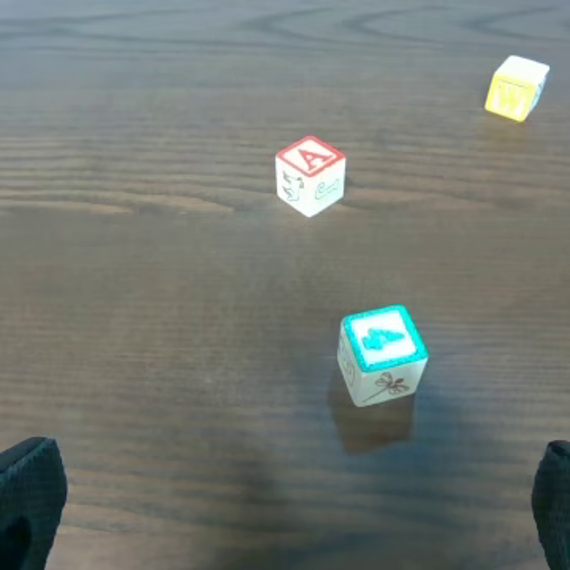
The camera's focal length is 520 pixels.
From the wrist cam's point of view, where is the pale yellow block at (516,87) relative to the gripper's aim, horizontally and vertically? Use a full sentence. To aim the arm at the pale yellow block at (516,87), jog it 6.0in to the right and 1.6in up.
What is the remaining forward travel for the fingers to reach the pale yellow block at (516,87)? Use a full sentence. The fingertips would draw level with the pale yellow block at (516,87) after a forward move of 12.1in.
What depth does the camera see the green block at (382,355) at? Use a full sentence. From the viewpoint of this photo, the green block at (382,355) is 8.3in away.
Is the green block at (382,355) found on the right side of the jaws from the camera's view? yes
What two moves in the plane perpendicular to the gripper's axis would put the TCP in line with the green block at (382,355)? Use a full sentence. The alignment correction needed for the green block at (382,355) in the end effector's frame is 1.4in to the right and 1.8in down.
